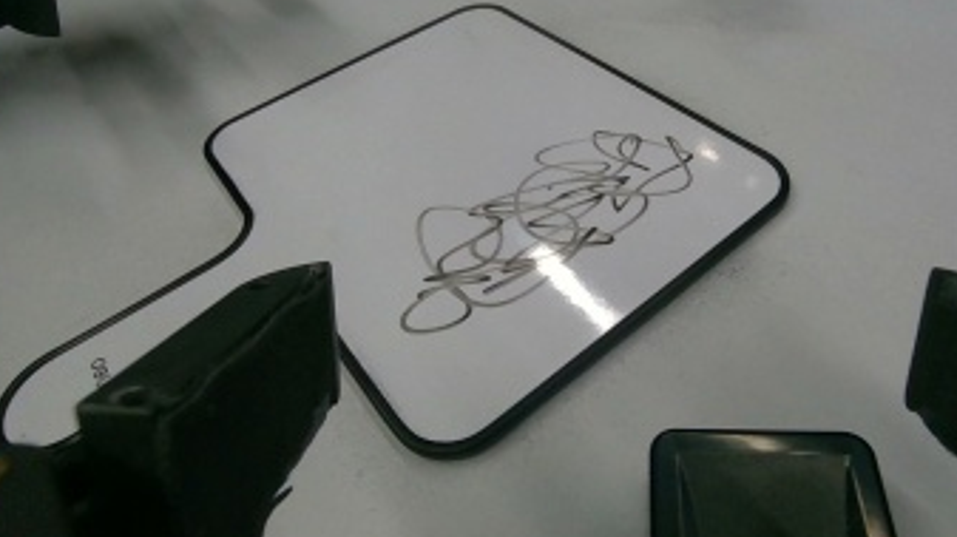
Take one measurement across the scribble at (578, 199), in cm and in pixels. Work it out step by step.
Actual size ≈ 10.9 cm
Edge pixels: (423, 279), (680, 147)
Size in pixels = √((680 - 423)² + (279 - 147)²) = 289 px
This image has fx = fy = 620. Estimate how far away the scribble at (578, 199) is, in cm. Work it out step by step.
Depth = focal length · actual size / size in pixels = 620 · 10.9 / 289 = 23.4 cm
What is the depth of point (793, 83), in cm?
26.5
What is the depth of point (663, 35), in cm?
29.9
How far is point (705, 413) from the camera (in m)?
0.171
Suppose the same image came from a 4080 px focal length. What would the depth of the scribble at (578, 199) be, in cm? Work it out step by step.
Depth = focal length · actual size / size in pixels = 4080 · 10.9 / 289 = 153.9 cm
